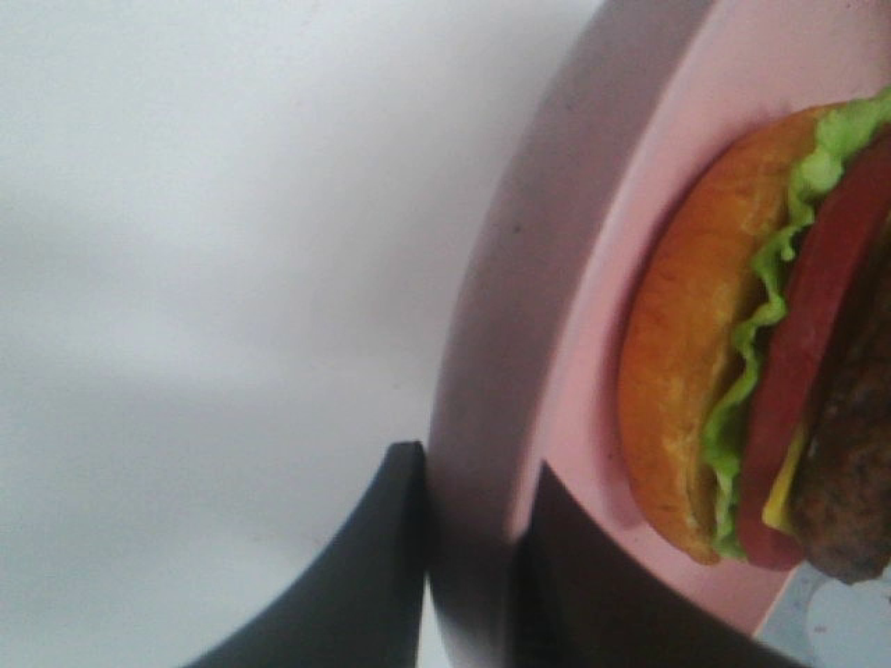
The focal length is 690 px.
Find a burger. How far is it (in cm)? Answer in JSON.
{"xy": [756, 361], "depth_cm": 13.4}
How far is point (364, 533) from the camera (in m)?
0.087
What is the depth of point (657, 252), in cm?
15.1
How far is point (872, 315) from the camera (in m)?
0.122
